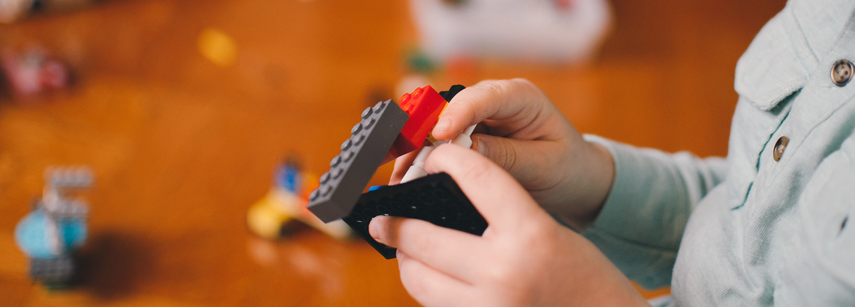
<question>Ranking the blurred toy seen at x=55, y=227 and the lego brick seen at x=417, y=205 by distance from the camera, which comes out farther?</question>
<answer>blurred toy</answer>
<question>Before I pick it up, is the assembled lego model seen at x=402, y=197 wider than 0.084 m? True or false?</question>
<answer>false</answer>
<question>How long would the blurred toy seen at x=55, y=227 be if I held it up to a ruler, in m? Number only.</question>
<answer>0.072</answer>
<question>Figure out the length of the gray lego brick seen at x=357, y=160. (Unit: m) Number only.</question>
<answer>0.043</answer>
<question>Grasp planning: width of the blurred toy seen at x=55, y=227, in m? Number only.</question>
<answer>0.039</answer>
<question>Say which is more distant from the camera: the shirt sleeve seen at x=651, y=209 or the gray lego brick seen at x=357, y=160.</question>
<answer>shirt sleeve</answer>
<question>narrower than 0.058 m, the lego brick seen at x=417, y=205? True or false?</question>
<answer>true</answer>
